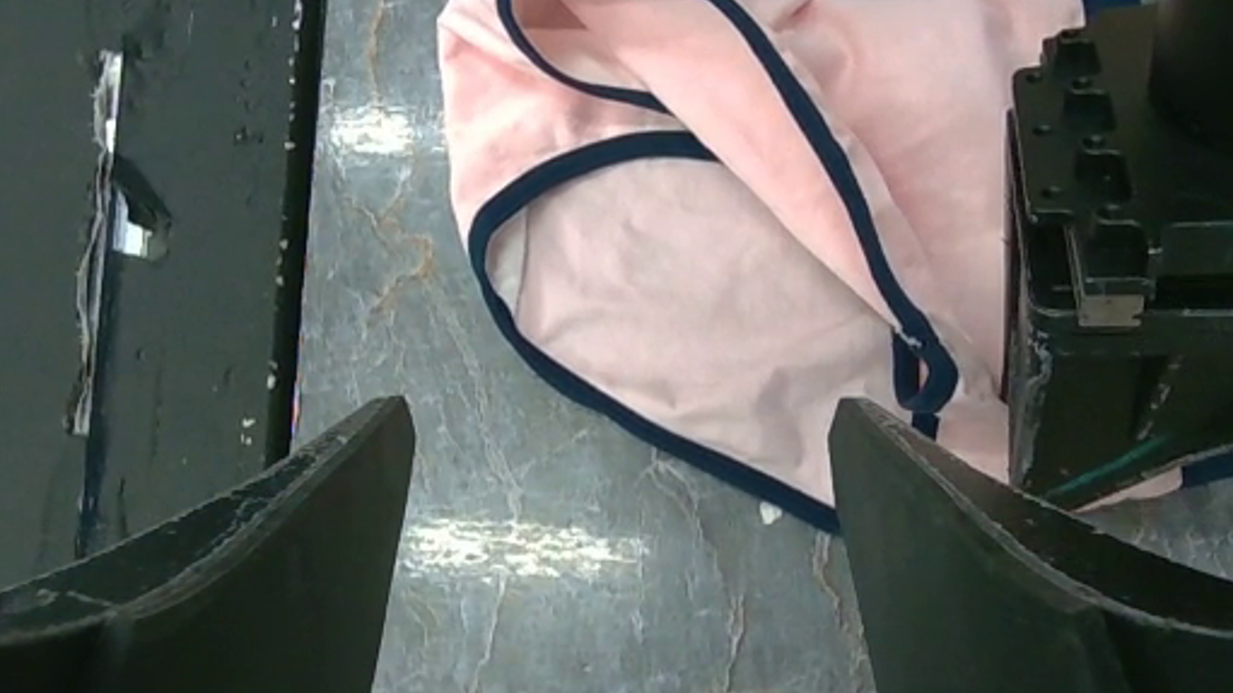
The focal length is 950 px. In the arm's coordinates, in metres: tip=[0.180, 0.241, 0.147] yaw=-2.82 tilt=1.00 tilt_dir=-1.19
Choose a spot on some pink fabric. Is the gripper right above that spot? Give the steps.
Pink fabric: pixel (703, 290)
Going straight down, the gripper lands at: (668, 429)
Error right in the image: about 0.011 m
Error up in the image: about 0.040 m
Image right, in the arm's axes = (cos(yaw), sin(yaw)) = (cos(-2.82), sin(-2.82)) = (-0.949, -0.316)
Image up, in the arm's axes = (-sin(yaw), cos(yaw)) = (0.316, -0.949)
Move = error right * image right + error up * image up = 0.011 * (-0.949, -0.316) + 0.040 * (0.316, -0.949) = (0.002, -0.041) m
Goal = tip + move = (0.180, 0.241) + (0.002, -0.041) = (0.182, 0.200) m
Length of the move = sqrt(0.002^2 + (-0.041)^2) = 0.041 m
Lined up (within 0.02 m)? 0.041 >= 0.02, so no
